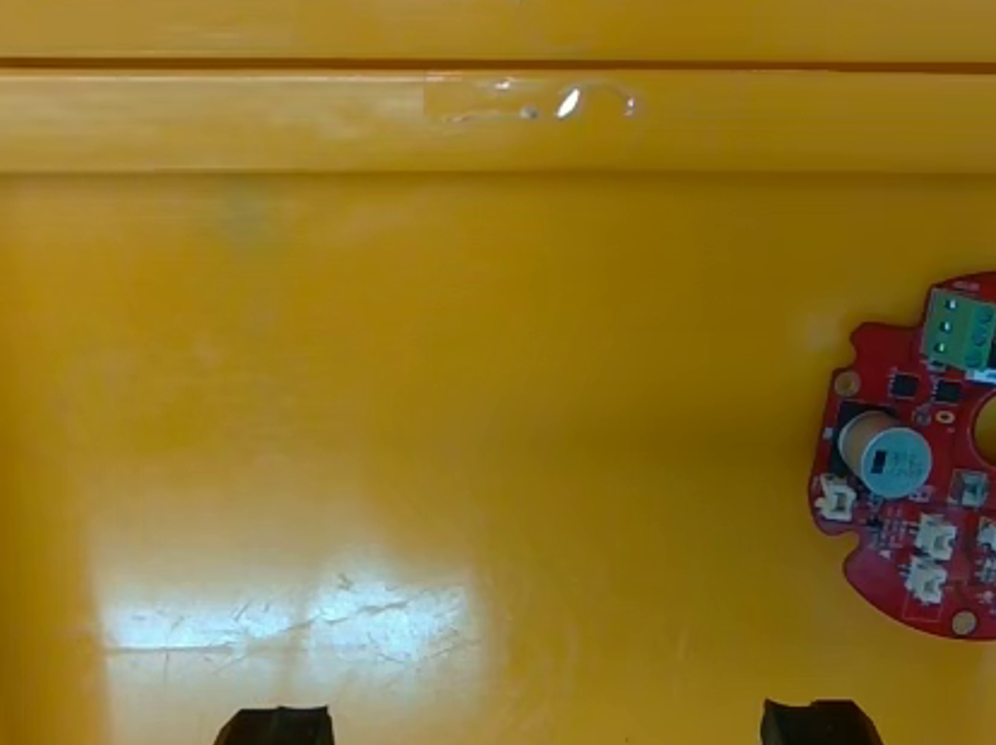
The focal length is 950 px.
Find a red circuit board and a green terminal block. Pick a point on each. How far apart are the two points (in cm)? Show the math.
Red circuit board: pixel (973, 544), depth ≈ 22.5 cm
Green terminal block: pixel (951, 330), depth ≈ 21.6 cm
Gap in the image plane ≈ 5.3 cm
Depth gap = 22.5 - 21.6 = 0.9 cm
Straight-line distance = √(gap in the image plane² + depth gap²) = √(5.3² + 0.9²) = 5.4 cm
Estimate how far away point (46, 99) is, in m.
0.14
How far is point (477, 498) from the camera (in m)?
0.23
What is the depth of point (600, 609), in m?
0.24
